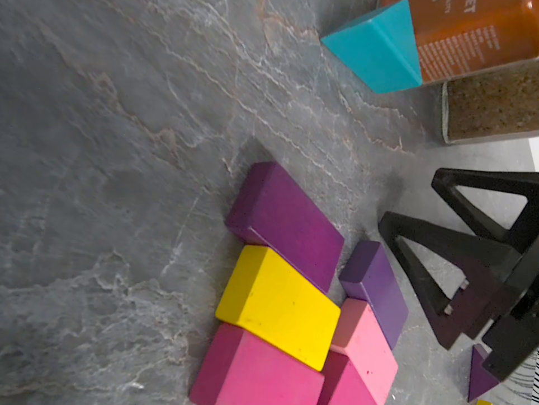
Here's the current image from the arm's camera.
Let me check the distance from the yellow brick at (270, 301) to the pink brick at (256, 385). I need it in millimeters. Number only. 30
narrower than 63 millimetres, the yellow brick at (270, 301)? Yes
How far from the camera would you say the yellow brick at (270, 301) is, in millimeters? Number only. 148
